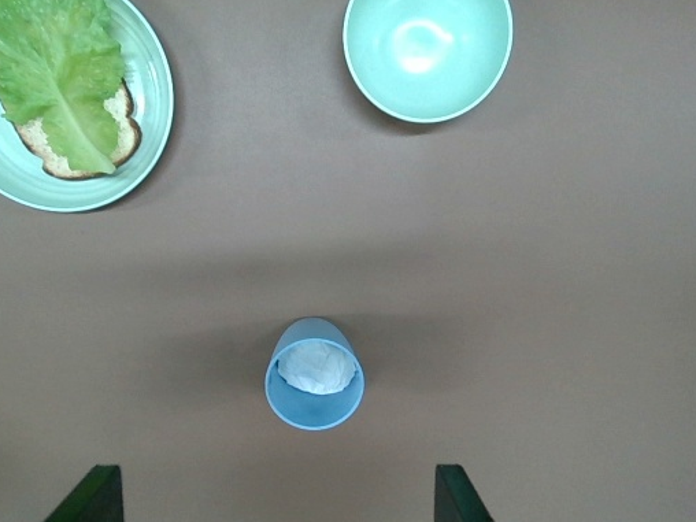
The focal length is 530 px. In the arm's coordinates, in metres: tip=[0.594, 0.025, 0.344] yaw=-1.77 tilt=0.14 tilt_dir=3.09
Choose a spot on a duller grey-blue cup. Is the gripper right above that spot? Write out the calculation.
Duller grey-blue cup: at (314, 377)
Where the gripper would land: (294, 257)
Gap right in the picture ≈ 0.015 m
Gap up in the picture ≈ -0.101 m
Picture right, in the arm's axes = (cos(yaw), sin(yaw)) = (cos(-1.77), sin(-1.77)) = (-0.198, -0.980)
Picture up, in the arm's axes = (-sin(yaw), cos(yaw)) = (0.980, -0.198)
Move = gap right × picture right + gap up × picture up = 0.015 × (-0.198, -0.980) + (-0.101) × (0.980, -0.198) = (-0.102, 0.005) m
Target = tip + move = (0.594, 0.025) + (-0.102, 0.005) = (0.492, 0.030) m
Distance to move = √((-0.102)² + 0.005²) = 0.102 m
Lined up (within 0.02 m)? 0.102 ≥ 0.02, so no
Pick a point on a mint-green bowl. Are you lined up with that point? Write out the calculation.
Mint-green bowl: at (428, 33)
Where the gripper would land: (294, 257)
Gap right in the picture ≈ 0.122 m
Gap up in the picture ≈ 0.198 m
Picture right, in the arm's axes = (cos(yaw), sin(yaw)) = (cos(-1.77), sin(-1.77)) = (-0.198, -0.980)
Picture up, in the arm's axes = (-sin(yaw), cos(yaw)) = (0.980, -0.198)
Move = gap right × picture right + gap up × picture up = 0.122 × (-0.198, -0.980) + 0.198 × (0.980, -0.198) = (0.170, -0.159) m
Target = tip + move = (0.594, 0.025) + (0.170, -0.159) = (0.764, -0.134) m
Distance to move = √(0.170² + (-0.159)²) = 0.233 m
Lined up (within 0.02 m)? 0.233 ≥ 0.02, so no
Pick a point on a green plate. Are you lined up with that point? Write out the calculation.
Green plate: at (151, 70)
Where the gripper would land: (294, 257)
Gap right in the picture ≈ -0.121 m
Gap up in the picture ≈ 0.170 m
Picture right, in the arm's axes = (cos(yaw), sin(yaw)) = (cos(-1.77), sin(-1.77)) = (-0.198, -0.980)
Picture up, in the arm's axes = (-sin(yaw), cos(yaw)) = (0.980, -0.198)
Move = gap right × picture right + gap up × picture up = -0.121 × (-0.198, -0.980) + 0.170 × (0.980, -0.198) = (0.191, 0.085) m
Target = tip + move = (0.594, 0.025) + (0.191, 0.085) = (0.785, 0.110) m
Distance to move = √(0.191² + 0.085²) = 0.209 m
Lined up (within 0.02 m)? 0.209 ≥ 0.02, so no
